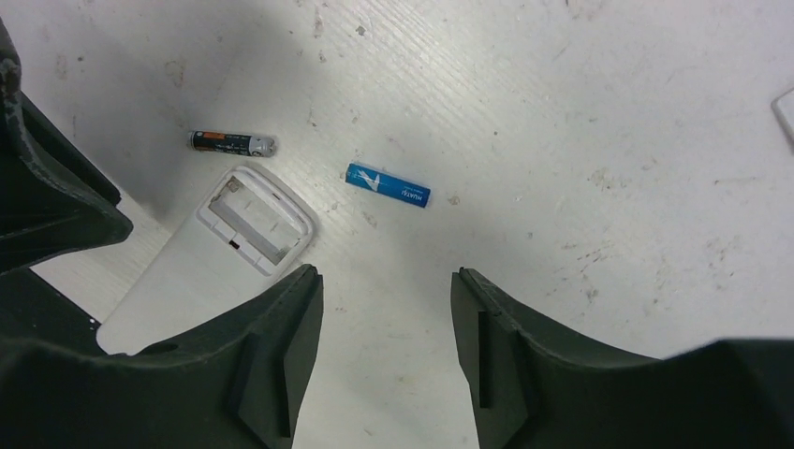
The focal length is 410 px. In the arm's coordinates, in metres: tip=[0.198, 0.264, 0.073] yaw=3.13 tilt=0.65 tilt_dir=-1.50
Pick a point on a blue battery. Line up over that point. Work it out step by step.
Blue battery: at (388, 185)
Going straight down, the gripper lands at: (395, 230)
Error right in the image ≈ -0.003 m
Error up in the image ≈ 0.024 m
Image right, in the arm's axes = (cos(yaw), sin(yaw)) = (cos(3.13), sin(3.13)) = (-1.000, 0.012)
Image up, in the arm's axes = (-sin(yaw), cos(yaw)) = (-0.012, -1.000)
Move = error right × image right + error up × image up = -0.003 × (-1.000, 0.012) + 0.024 × (-0.012, -1.000) = (0.003, -0.024) m
Goal = tip + move = (0.198, 0.264) + (0.003, -0.024) = (0.201, 0.240) m
Distance to move = √(0.003² + (-0.024)²) = 0.024 m
Lined up before the move (within 0.02 m)? 0.024 ≥ 0.02, so no
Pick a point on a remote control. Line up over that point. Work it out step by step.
Remote control: at (225, 253)
Going straight down, the gripper lands at: (395, 230)
Error right in the image ≈ -0.085 m
Error up in the image ≈ -0.009 m
Image right, in the arm's axes = (cos(yaw), sin(yaw)) = (cos(3.13), sin(3.13)) = (-1.000, 0.012)
Image up, in the arm's axes = (-sin(yaw), cos(yaw)) = (-0.012, -1.000)
Move = error right × image right + error up × image up = -0.085 × (-1.000, 0.012) + (-0.009) × (-0.012, -1.000) = (0.085, 0.008) m
Goal = tip + move = (0.198, 0.264) + (0.085, 0.008) = (0.283, 0.272) m
Distance to move = √(0.085² + 0.008²) = 0.085 m
Lined up before the move (within 0.02 m)? 0.085 ≥ 0.02, so no
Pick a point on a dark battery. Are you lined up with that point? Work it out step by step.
Dark battery: at (230, 142)
Going straight down, the gripper lands at: (395, 230)
Error right in the image ≈ -0.081 m
Error up in the image ≈ 0.045 m
Image right, in the arm's axes = (cos(yaw), sin(yaw)) = (cos(3.13), sin(3.13)) = (-1.000, 0.012)
Image up, in the arm's axes = (-sin(yaw), cos(yaw)) = (-0.012, -1.000)
Move = error right × image right + error up × image up = -0.081 × (-1.000, 0.012) + 0.045 × (-0.012, -1.000) = (0.080, -0.046) m
Goal = tip + move = (0.198, 0.264) + (0.080, -0.046) = (0.278, 0.218) m
Distance to move = √(0.080² + (-0.046)²) = 0.092 m
Lined up (within 0.02 m)? 0.092 ≥ 0.02, so no
